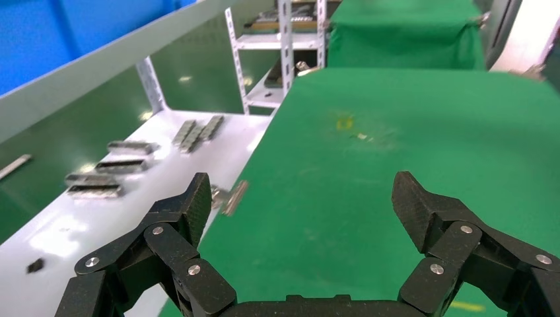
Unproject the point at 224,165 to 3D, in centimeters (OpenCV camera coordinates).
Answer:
(-14.3, 0.9, 73.7)

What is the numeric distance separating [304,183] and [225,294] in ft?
1.376

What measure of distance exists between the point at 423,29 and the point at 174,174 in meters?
1.122

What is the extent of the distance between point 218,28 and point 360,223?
13.429 ft

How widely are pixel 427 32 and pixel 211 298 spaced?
1.382 m

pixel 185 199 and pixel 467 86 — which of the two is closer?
pixel 185 199

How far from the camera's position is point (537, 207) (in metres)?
0.412

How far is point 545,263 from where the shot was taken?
0.090 m

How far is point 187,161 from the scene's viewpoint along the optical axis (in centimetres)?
76.2

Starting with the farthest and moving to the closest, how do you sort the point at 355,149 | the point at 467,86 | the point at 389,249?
1. the point at 467,86
2. the point at 355,149
3. the point at 389,249

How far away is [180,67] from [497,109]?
126.66 inches

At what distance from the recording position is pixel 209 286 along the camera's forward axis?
8.0 centimetres

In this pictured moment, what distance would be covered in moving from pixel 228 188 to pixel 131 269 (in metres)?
0.577

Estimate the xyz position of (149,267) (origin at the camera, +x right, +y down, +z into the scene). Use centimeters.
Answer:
(-4.7, 3.7, 10.2)

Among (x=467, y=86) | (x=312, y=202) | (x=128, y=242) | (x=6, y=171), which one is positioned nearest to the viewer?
(x=128, y=242)

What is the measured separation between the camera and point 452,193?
1.460 ft

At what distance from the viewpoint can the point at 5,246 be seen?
1.932ft

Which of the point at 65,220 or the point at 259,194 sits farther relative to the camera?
the point at 65,220

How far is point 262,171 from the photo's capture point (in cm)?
52.6

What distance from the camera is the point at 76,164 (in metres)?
2.131

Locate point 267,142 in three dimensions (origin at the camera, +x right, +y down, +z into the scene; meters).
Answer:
(-0.028, -0.041, 0.594)

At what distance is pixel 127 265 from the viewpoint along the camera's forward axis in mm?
97

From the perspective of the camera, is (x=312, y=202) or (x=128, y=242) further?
(x=312, y=202)
